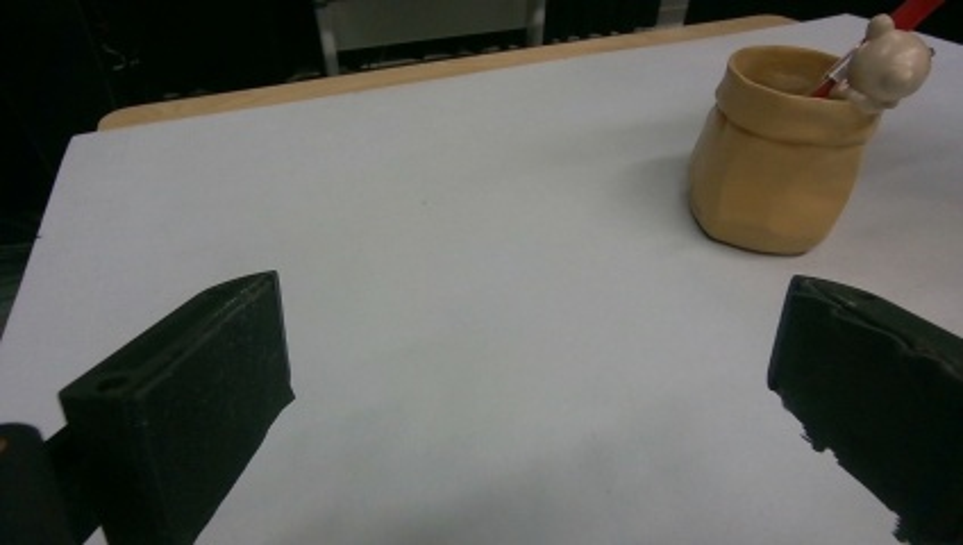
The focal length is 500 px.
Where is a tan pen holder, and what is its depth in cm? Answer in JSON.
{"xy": [777, 153], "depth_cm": 22.0}
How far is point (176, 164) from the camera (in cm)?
31.9
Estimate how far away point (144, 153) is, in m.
0.331
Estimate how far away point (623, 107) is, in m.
0.385
